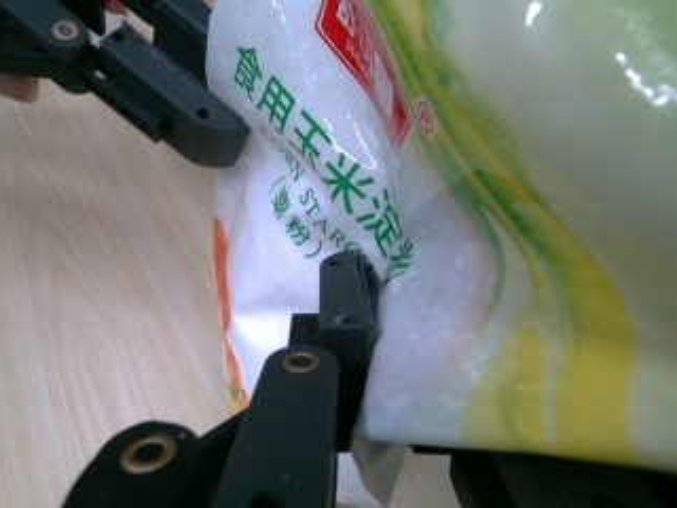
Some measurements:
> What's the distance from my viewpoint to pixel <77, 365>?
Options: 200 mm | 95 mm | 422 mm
200 mm
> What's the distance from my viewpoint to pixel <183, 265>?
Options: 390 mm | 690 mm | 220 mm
220 mm
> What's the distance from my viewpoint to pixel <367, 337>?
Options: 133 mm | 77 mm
77 mm
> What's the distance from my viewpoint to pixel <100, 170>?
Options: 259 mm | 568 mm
259 mm
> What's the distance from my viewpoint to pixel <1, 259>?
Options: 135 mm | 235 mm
235 mm
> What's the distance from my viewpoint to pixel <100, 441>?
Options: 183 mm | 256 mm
183 mm
